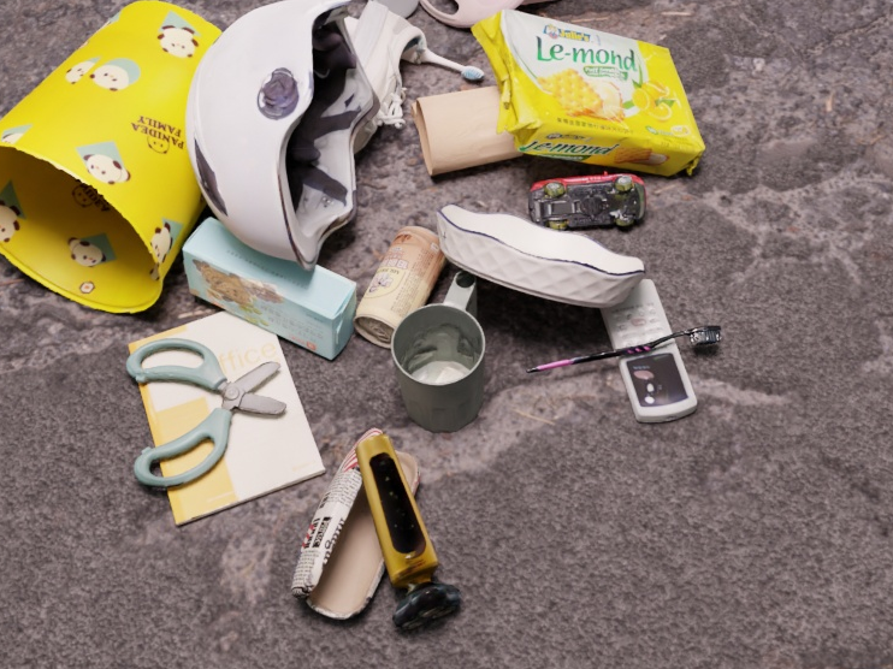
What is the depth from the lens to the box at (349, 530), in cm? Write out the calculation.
Edge pixels: (387, 435), (312, 611)
Actual size across the view: about 16.6 cm
Size in the image = sqrt((387 - 312)^2 + (611 - 435)^2) = 191 px
Focal length: about 1100 px
Distance from the camera = focal length * actual size / size in the image = 1100 * 16.6 / 191 = 95.6 cm
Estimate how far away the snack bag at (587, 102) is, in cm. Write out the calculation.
Edge pixels: (473, 26), (697, 164)
Actual size across the view: about 27.4 cm
Size in the image = sqrt((697 - 473)^2 + (164 - 26)^2) = 263 px
Distance from the camera = focal length * actual size / size in the image = 1100 * 27.4 / 263 = 114.6 cm
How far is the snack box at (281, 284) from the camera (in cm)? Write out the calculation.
Edge pixels: (182, 247), (353, 328)
Actual size across the view: about 18.7 cm
Size in the image = sqrt((353 - 182)^2 + (328 - 247)^2) = 189 px
Distance from the camera = focal length * actual size / size in the image = 1100 * 18.7 / 189 = 108.8 cm
